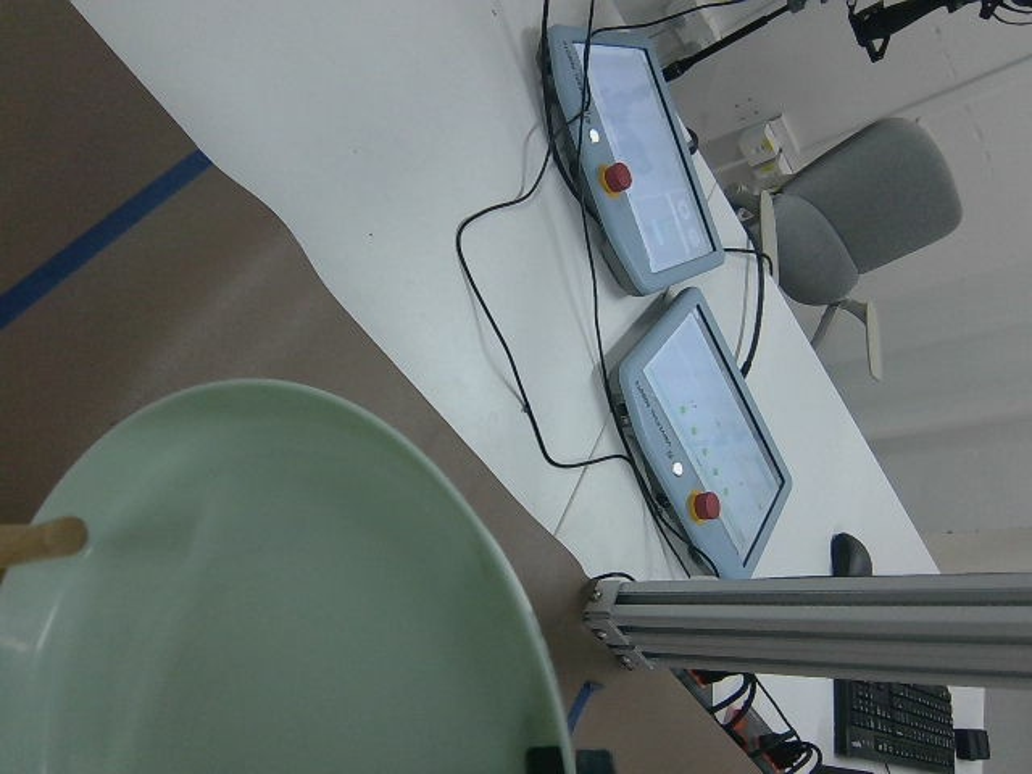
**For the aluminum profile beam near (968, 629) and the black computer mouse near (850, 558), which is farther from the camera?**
the black computer mouse

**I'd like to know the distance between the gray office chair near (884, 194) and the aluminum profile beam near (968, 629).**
about 57.8 in

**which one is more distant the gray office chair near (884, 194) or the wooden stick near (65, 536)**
the gray office chair

